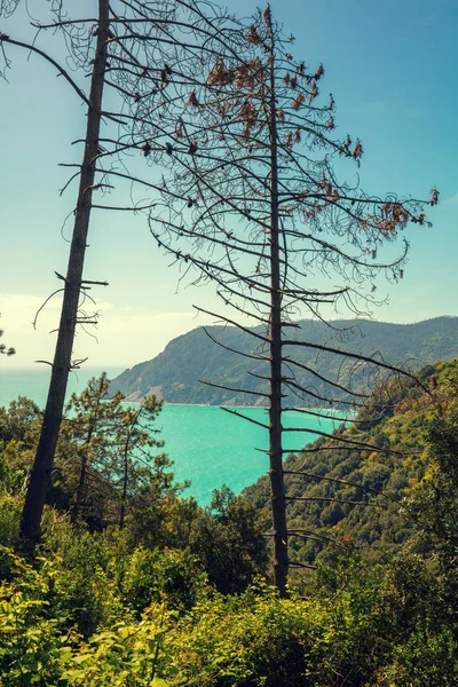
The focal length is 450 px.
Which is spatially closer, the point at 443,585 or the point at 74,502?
the point at 443,585

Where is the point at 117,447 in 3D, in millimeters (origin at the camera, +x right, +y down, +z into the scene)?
(-4554, 4227, 18547)

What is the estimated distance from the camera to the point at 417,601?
605 centimetres

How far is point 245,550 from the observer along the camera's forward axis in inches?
625

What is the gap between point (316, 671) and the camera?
4246 millimetres

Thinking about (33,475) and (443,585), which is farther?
(443,585)

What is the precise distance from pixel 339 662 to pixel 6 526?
143 inches

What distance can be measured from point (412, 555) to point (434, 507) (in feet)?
3.98

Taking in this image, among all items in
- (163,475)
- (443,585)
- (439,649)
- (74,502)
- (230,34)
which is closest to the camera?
(439,649)

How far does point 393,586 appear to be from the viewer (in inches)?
235

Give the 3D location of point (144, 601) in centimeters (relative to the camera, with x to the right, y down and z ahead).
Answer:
(-117, 360, 634)

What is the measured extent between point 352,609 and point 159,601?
9.70 feet

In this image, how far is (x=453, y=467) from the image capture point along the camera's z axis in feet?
25.8

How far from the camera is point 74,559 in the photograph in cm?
543

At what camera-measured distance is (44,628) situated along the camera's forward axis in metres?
2.55

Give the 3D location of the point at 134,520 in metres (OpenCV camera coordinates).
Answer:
(-3.52, 6.58, 16.92)

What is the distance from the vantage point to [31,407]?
32.6 meters

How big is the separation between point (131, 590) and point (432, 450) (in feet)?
18.0

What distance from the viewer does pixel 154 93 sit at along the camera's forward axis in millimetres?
4875

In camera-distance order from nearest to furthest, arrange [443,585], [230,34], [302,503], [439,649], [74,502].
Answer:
[439,649] < [230,34] < [443,585] < [74,502] < [302,503]

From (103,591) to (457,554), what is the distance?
5598mm

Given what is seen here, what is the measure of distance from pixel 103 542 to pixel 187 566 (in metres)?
2.37

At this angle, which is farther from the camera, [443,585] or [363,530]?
[363,530]
